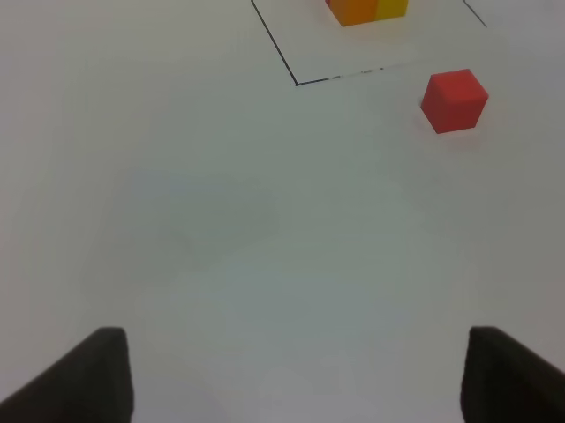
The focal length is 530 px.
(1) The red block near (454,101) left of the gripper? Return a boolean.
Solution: False
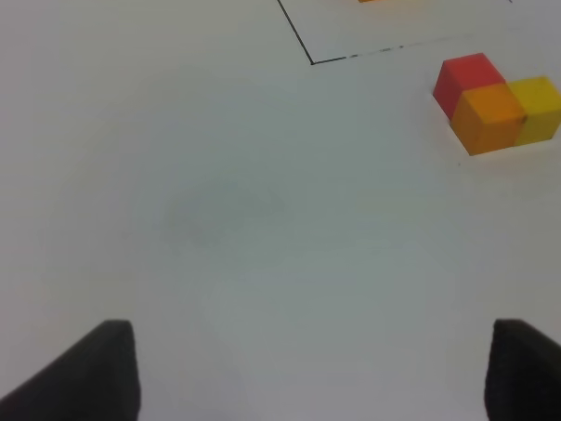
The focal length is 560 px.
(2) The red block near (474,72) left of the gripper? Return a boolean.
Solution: False
